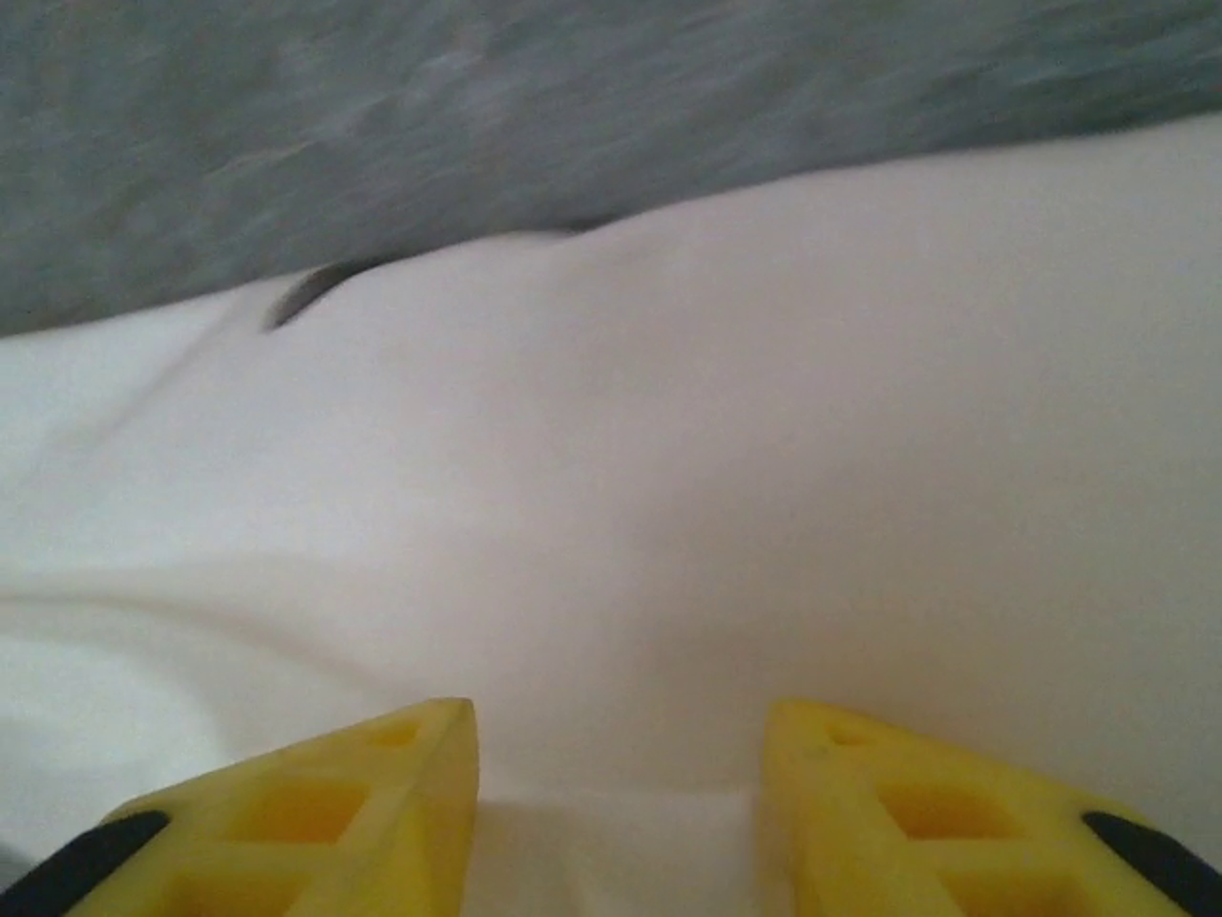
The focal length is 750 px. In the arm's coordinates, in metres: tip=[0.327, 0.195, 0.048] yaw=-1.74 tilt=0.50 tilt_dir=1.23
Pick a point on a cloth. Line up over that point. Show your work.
Cloth: pixel (860, 438)
Spot straight below the gripper: (704, 622)
Gap right in the picture: about 0.019 m
Gap up in the picture: about 0.033 m
Picture right, in the arm's axes = (cos(yaw), sin(yaw)) = (cos(-1.74), sin(-1.74)) = (-0.168, -0.986)
Picture up, in the arm's axes = (-sin(yaw), cos(yaw)) = (0.986, -0.168)
Move = gap right * picture right + gap up * picture up = 0.019 * (-0.168, -0.986) + 0.033 * (0.986, -0.168) = (0.029, -0.024) m
Target = tip + move = (0.327, 0.195) + (0.029, -0.024) = (0.356, 0.171) m
Distance to move = sqrt(0.029^2 + (-0.024)^2) = 0.038 m
Lined up before moving (within 0.02 m)? 0.038 >= 0.02, so no
